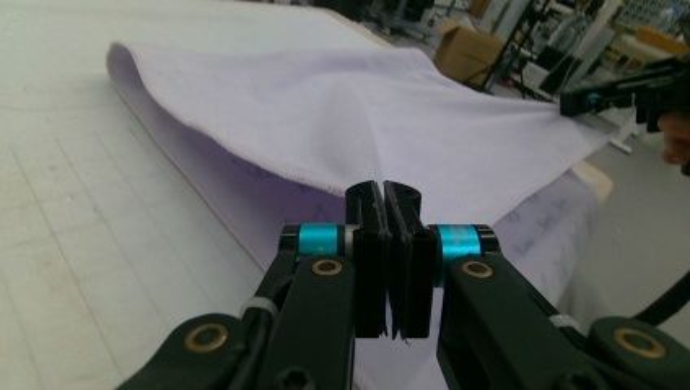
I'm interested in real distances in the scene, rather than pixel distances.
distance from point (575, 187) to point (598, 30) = 344.3 centimetres.
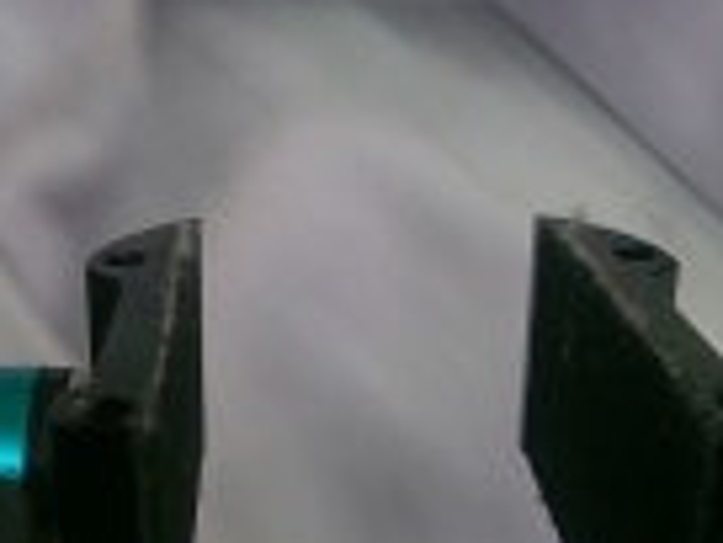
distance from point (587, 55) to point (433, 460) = 7.3 centimetres.
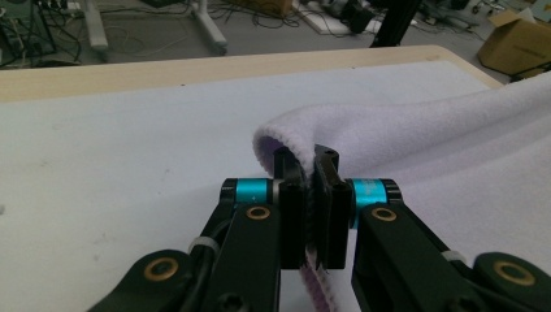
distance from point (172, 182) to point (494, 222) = 23.2 centimetres.
